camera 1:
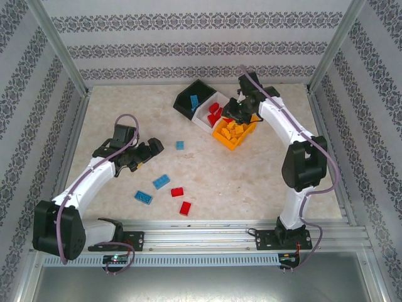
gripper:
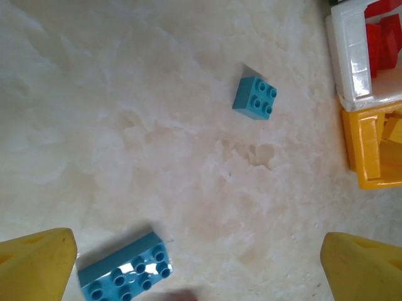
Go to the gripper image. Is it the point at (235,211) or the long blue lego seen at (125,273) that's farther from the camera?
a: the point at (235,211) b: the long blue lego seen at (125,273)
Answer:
a
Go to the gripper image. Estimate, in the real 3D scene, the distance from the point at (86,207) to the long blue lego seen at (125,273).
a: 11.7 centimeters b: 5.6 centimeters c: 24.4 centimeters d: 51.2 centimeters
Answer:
b
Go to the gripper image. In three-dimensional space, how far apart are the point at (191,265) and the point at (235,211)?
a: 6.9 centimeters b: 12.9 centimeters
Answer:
a
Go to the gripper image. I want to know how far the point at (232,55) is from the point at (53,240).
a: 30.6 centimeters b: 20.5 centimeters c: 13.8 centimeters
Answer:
b
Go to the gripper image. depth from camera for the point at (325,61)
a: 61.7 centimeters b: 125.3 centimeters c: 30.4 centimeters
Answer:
c
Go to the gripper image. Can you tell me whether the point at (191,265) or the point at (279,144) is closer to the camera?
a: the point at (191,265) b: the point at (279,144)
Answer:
a
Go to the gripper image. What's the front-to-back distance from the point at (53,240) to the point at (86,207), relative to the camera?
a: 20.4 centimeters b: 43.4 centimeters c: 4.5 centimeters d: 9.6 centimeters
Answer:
d
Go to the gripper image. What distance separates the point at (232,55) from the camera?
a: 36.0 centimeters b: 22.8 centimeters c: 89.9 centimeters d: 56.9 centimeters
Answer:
b
